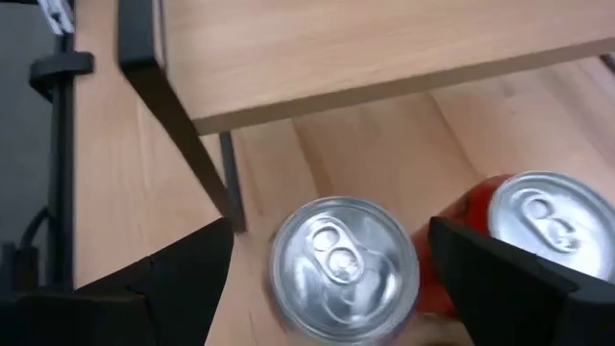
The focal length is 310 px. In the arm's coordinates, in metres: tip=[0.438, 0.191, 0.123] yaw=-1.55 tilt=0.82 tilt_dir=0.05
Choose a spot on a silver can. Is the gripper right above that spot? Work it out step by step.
Silver can: pixel (344, 263)
Where the gripper would land: (331, 238)
Error right in the image ~ 0.005 m
Error up in the image ~ -0.009 m
Image right, in the arm's axes = (cos(yaw), sin(yaw)) = (cos(-1.55), sin(-1.55)) = (0.021, -1.000)
Image up, in the arm's axes = (-sin(yaw), cos(yaw)) = (1.000, 0.021)
Move = error right * image right + error up * image up = 0.005 * (0.021, -1.000) + (-0.009) * (1.000, 0.021) = (-0.009, -0.005) m
Target = tip + move = (0.438, 0.191) + (-0.009, -0.005) = (0.429, 0.186) m
Distance to move = sqrt((-0.009)**2 + (-0.005)**2) = 0.010 m
Lined up (within 0.02 m)? 0.010 < 0.02, so yes
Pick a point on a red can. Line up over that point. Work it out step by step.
Red can: pixel (468, 210)
Where the gripper would land: (331, 238)
Error right in the image ~ 0.062 m
Error up in the image ~ 0.015 m
Image right, in the arm's axes = (cos(yaw), sin(yaw)) = (cos(-1.55), sin(-1.55)) = (0.021, -1.000)
Image up, in the arm's axes = (-sin(yaw), cos(yaw)) = (1.000, 0.021)
Move = error right * image right + error up * image up = 0.062 * (0.021, -1.000) + 0.015 * (1.000, 0.021) = (0.016, -0.062) m
Target = tip + move = (0.438, 0.191) + (0.016, -0.062) = (0.454, 0.129) m
Distance to move = sqrt(0.016**2 + (-0.062)**2) = 0.064 m
Lined up before the move (within 0.02 m)? 0.064 >= 0.02, so no
